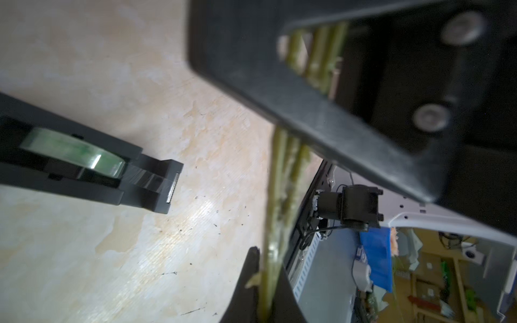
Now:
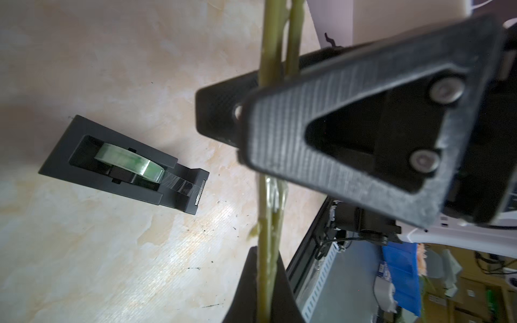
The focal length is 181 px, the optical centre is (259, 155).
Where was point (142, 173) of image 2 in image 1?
[93, 166]
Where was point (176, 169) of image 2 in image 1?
[141, 161]
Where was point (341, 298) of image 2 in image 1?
[323, 284]
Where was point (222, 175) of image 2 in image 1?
[199, 168]
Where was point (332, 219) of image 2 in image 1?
[315, 208]
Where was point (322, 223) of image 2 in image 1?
[305, 213]
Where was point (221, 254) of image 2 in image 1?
[201, 254]
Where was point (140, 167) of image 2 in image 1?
[89, 158]
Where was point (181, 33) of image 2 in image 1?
[144, 0]
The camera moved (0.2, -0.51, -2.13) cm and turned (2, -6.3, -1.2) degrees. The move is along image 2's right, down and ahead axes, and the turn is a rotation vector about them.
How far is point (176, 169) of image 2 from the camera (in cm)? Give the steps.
Same point in image 1: (141, 161)
Lens distortion: small
Corrected for the turn = (141, 161) rotated by (-2, 6.3, 1.2) degrees = (167, 165)
Parallax in x = 167 - 176 = -9 px, too small to triangulate
Depth by eye: about 19.1 cm
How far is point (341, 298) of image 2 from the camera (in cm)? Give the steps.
Same point in image 1: (323, 284)
Lens distortion: small, but non-square pixels can throw off triangulation
Depth by eye: about 48.6 cm
